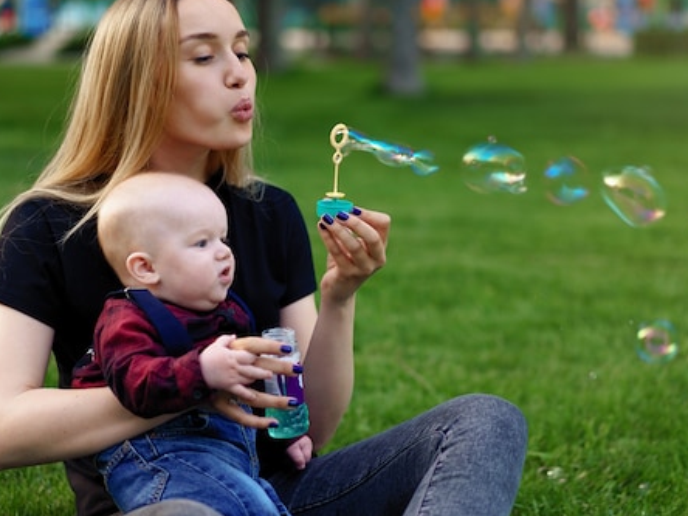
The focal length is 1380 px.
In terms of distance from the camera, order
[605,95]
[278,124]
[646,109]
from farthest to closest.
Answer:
[605,95] → [646,109] → [278,124]

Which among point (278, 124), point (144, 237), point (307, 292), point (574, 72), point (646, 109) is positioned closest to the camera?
point (144, 237)

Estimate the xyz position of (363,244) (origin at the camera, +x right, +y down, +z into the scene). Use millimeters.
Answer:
(34, -24, 2404)

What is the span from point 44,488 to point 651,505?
145 cm

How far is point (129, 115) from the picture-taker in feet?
8.01

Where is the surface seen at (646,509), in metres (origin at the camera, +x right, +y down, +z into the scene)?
(0.72, 0.59, 3.24)

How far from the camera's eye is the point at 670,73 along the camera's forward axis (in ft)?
87.5

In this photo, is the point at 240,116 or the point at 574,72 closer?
the point at 240,116

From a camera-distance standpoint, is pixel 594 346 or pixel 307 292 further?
pixel 594 346

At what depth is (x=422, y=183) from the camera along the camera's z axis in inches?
374

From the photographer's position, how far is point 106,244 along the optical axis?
236cm

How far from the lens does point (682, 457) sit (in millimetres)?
3637

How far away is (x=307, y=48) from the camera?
42466mm

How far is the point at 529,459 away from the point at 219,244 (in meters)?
1.61

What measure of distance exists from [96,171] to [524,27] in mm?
32488

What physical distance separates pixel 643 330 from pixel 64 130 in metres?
2.26

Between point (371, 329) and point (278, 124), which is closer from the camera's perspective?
point (371, 329)

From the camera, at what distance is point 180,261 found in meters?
2.25

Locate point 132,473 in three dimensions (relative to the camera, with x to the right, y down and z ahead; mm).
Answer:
(-349, 355, 2278)

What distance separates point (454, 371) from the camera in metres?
4.46

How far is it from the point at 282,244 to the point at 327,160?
7.88m

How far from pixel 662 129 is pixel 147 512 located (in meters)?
12.1

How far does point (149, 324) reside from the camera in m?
2.22
